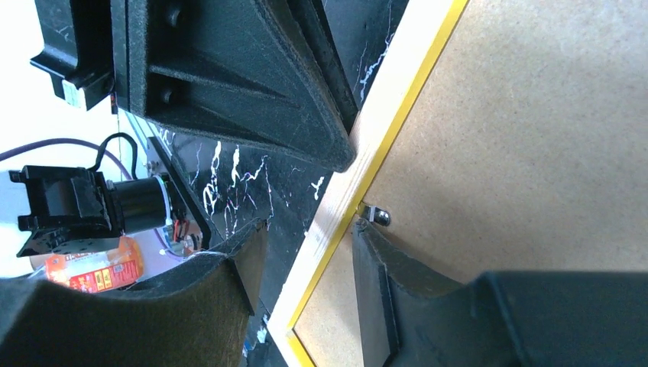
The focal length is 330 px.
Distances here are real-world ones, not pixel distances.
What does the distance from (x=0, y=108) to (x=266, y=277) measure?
54.0cm

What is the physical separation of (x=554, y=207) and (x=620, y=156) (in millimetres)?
20

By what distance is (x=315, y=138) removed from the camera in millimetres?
127

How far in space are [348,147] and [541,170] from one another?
0.06 meters

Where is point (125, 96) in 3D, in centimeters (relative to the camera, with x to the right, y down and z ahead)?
(-6.5, -3.0, 10.8)

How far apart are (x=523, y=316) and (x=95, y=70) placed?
12.2cm

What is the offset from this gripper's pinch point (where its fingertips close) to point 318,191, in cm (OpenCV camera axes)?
(0.4, -1.5, 4.2)

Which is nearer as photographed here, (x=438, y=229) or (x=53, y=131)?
(x=438, y=229)

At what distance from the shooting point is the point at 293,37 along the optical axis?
10.0cm

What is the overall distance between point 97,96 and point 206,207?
24.0cm

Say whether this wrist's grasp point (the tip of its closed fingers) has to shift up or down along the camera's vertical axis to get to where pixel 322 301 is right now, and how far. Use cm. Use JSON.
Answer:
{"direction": "down", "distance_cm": 4.7}

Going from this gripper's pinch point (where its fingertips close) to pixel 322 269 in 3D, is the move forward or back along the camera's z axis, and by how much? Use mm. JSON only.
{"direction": "forward", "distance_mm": 31}

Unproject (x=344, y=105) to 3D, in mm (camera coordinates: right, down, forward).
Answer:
(8, -34, 136)

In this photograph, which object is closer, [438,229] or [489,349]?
[489,349]

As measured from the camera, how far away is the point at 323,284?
18.4 cm

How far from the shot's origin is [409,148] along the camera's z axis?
0.419 feet

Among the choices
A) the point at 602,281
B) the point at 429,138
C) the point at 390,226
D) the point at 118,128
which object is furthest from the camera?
the point at 118,128

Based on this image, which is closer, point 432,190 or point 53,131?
point 432,190

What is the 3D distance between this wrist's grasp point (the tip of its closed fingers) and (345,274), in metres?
0.04

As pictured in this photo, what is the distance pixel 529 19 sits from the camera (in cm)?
9.1

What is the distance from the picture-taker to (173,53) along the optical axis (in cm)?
10.6

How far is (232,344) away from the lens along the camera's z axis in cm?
9.3

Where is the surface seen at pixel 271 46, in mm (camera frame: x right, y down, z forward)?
(-17, -44, 104)

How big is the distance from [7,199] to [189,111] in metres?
0.27

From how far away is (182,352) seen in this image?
2.43 inches

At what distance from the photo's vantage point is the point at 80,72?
97 millimetres

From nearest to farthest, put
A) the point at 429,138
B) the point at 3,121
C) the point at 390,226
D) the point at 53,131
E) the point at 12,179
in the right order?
the point at 429,138, the point at 390,226, the point at 12,179, the point at 3,121, the point at 53,131
